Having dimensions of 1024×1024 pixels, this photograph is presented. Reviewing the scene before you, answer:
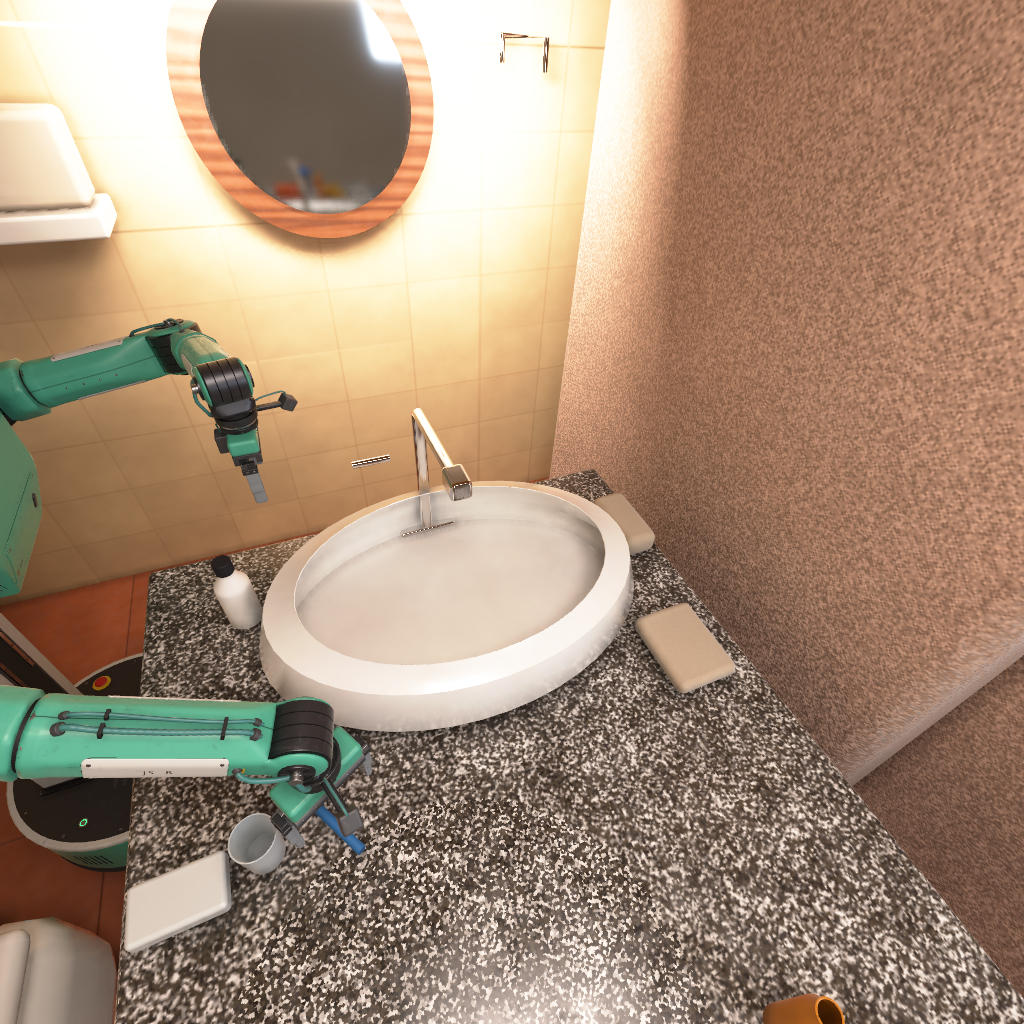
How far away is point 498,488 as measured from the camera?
52.23 inches

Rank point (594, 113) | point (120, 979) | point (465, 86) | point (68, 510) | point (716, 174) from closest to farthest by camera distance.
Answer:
point (120, 979), point (716, 174), point (465, 86), point (594, 113), point (68, 510)

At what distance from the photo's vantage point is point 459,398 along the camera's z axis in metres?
2.350

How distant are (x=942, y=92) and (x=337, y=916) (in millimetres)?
1473

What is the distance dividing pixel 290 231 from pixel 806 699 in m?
1.936

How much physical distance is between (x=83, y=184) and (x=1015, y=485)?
6.673 ft

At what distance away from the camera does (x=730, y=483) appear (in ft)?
4.455

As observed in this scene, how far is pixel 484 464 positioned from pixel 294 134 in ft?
4.917

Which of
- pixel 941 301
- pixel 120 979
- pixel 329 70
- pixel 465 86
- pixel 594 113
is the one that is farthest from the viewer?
pixel 594 113

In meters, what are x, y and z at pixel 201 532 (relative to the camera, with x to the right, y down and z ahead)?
(-1.319, 0.087, 2.289)

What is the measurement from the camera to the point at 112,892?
59.12 inches

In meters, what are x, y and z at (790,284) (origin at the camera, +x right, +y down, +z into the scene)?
(0.553, -0.451, 1.069)

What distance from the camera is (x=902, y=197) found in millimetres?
849

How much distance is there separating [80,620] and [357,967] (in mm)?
2036

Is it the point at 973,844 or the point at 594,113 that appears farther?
the point at 594,113

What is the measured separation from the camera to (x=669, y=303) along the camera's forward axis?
1.412m

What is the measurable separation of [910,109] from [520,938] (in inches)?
53.37

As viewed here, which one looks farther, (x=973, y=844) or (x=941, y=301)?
(x=973, y=844)

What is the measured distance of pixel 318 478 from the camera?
2.339 meters

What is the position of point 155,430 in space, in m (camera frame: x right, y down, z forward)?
(-1.280, -0.293, 1.934)

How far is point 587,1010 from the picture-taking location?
0.724m

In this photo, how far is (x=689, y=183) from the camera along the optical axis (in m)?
1.252

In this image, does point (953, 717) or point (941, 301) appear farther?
point (953, 717)
